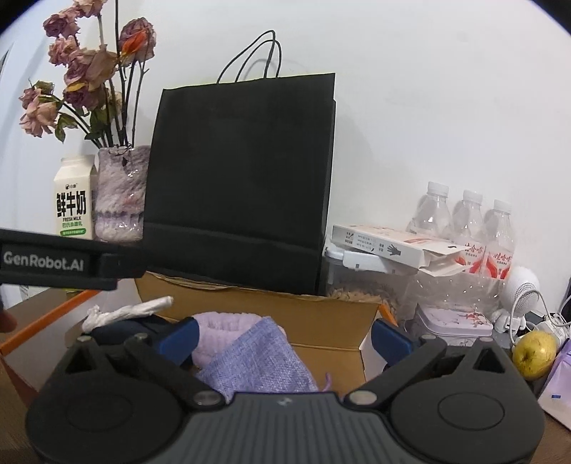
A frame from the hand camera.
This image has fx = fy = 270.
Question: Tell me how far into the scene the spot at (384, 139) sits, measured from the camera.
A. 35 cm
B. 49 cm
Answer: A

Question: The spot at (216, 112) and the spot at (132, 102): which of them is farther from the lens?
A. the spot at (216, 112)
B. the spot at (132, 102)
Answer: B

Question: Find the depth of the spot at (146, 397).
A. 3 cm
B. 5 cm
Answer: B

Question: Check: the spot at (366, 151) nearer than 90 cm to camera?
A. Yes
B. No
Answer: A

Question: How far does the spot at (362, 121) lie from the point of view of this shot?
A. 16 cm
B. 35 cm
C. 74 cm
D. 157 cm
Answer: B

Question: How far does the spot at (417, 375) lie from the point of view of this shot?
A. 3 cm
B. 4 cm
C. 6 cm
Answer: C

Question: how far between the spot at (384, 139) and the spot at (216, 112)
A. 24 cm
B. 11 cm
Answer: A

